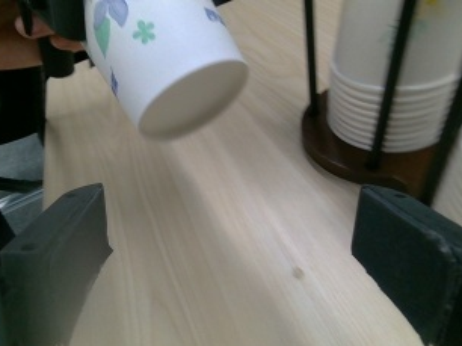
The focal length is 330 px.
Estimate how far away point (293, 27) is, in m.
0.369
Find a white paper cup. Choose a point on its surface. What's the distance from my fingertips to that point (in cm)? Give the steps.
Where the fingertips would meet: pixel (226, 200), depth ≈ 11.2 cm
White paper cup: pixel (162, 49), depth ≈ 11.9 cm
Forward = object depth − fingertip depth = 11.9 − 11.2 = 0.7 cm
Right of the fingertips ≈ -2.3 cm
Down from the fingertips ≈ -5.4 cm
Distance = √(forward² + right² + down²) = √(0.7² + (-2.3)² + (-5.4)²) = 5.9 cm
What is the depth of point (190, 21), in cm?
12.0
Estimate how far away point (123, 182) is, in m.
0.266
